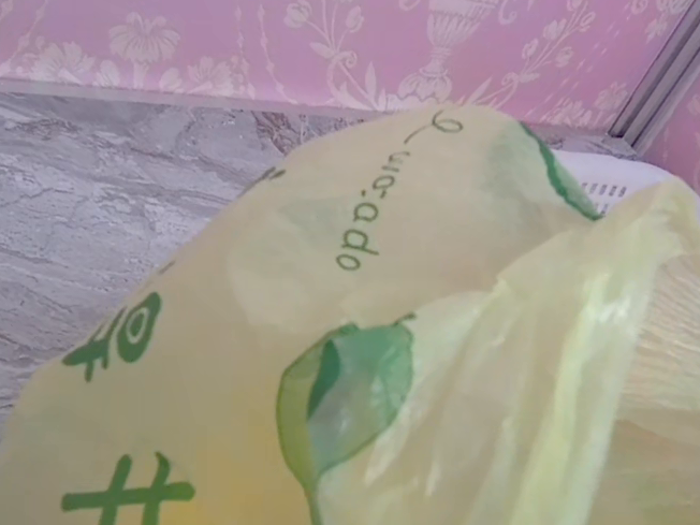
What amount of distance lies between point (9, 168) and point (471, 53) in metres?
0.442

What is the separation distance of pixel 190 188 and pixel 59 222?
94mm

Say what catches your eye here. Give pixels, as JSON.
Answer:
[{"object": "plastic bag", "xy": [221, 486]}]

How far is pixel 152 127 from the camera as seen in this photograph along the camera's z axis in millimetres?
545

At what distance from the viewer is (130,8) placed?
55.7 centimetres

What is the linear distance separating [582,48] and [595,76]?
0.182ft

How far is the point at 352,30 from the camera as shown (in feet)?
2.132

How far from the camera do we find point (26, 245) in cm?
42.4

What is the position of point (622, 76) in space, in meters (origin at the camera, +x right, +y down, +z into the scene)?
(0.322, -0.199, 0.851)

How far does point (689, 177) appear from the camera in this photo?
856 millimetres

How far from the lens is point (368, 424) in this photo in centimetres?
8.4

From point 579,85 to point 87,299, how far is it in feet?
2.009

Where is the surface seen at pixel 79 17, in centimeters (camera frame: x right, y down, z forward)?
(-18.9, -15.9, 54.7)

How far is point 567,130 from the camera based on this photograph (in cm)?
84.4

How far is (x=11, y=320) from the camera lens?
0.384m
